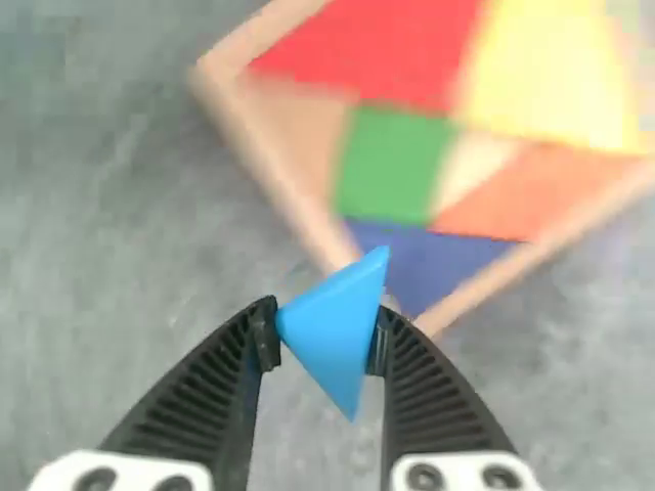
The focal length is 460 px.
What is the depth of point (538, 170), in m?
0.159
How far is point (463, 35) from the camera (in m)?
0.143
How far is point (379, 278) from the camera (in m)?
0.116
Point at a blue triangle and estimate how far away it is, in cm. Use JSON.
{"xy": [337, 331], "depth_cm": 12.0}
